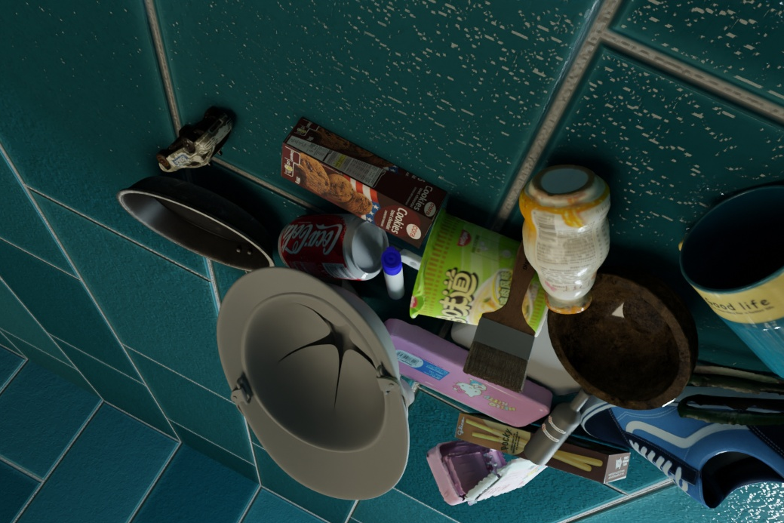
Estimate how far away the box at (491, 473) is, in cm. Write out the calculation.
Endpoints: (444, 500), (545, 466)
True span: about 13.8 cm
Span in pixels = sqrt((545 - 444)^2 + (500 - 466)^2) = 107 px
Focal length: about 690 px
Depth = focal length * true span / span in pixels = 690 * 13.8 / 107 = 89.0 cm
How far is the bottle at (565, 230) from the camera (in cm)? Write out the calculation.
Endpoints: (564, 164), (564, 314)
True span: about 10.9 cm
Span in pixels = 314 - 164 = 150 px
Depth = focal length * true span / span in pixels = 690 * 10.9 / 150 = 50.1 cm
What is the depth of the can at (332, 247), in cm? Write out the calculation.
Endpoints: (278, 239), (389, 245)
True span: about 11.0 cm
Span in pixels = sqrt((389 - 278)^2 + (245 - 239)^2) = 111 px
Depth = focal length * true span / span in pixels = 690 * 11.0 / 111 = 68.4 cm
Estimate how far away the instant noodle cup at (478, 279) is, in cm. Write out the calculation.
Endpoints: (412, 290), (546, 307)
True span: about 11.5 cm
Span in pixels = sqrt((546 - 412)^2 + (307 - 290)^2) = 135 px
Depth = focal length * true span / span in pixels = 690 * 11.5 / 135 = 58.8 cm
